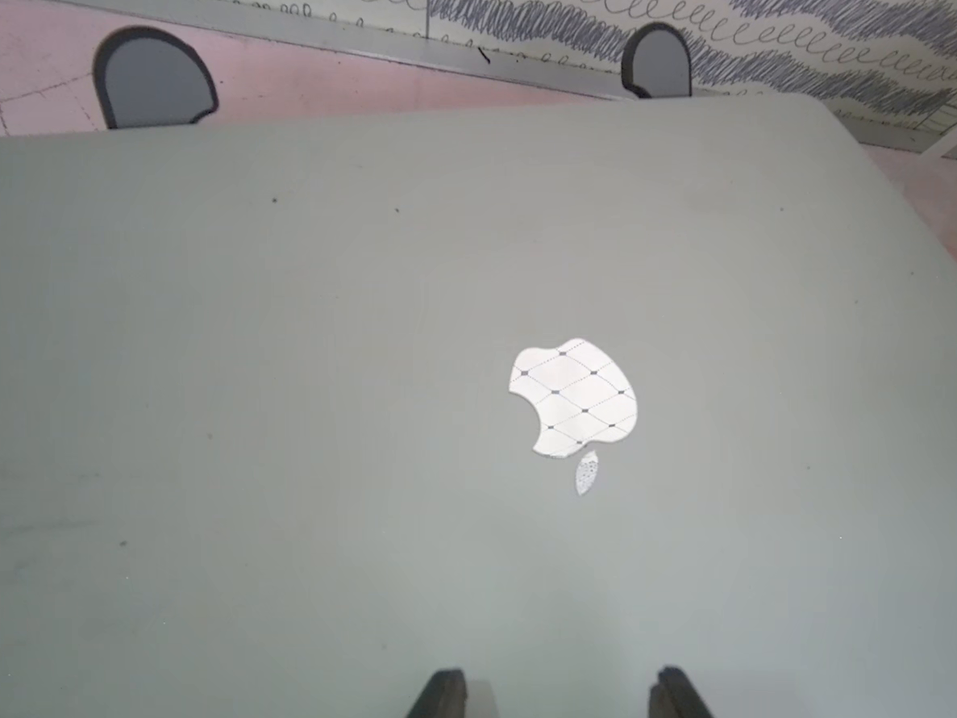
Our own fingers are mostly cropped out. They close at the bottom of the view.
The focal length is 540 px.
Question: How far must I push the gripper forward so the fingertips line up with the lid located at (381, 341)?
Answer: 6 cm

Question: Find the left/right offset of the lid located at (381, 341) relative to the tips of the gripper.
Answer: left 4 cm

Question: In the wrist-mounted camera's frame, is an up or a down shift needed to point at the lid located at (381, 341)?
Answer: up

